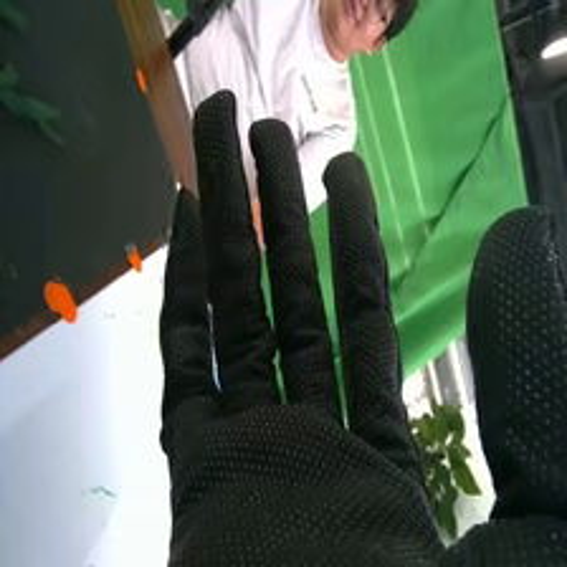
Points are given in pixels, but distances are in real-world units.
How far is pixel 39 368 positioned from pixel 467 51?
65.67 inches

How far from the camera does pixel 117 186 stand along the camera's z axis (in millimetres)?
284

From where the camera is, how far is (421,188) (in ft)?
4.75

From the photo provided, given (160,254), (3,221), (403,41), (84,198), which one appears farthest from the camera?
(403,41)

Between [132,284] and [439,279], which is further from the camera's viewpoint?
[439,279]

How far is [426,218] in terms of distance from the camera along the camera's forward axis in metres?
1.47

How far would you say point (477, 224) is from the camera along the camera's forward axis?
1.47 meters

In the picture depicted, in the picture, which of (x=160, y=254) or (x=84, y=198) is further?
(x=160, y=254)

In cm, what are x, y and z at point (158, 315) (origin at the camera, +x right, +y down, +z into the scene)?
(-13.4, 2.0, 29.8)

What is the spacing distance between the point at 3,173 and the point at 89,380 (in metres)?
0.09

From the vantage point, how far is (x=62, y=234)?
214 millimetres

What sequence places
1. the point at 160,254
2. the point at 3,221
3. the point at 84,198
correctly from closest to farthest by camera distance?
the point at 3,221, the point at 84,198, the point at 160,254

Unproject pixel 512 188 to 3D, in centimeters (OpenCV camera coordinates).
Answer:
(113.9, -26.3, 142.6)

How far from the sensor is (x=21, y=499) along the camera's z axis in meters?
0.15

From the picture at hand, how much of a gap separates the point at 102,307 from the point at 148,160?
0.487 ft

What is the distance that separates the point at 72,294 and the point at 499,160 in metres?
1.76

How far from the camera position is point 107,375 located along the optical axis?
8.75 inches

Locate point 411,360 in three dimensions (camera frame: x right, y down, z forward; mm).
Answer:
(688, 245, 1568)

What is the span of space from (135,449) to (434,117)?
5.035 ft

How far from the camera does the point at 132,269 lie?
0.908 ft

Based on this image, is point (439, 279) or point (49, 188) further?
point (439, 279)

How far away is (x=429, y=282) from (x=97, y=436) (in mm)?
1567

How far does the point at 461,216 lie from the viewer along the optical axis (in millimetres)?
1457
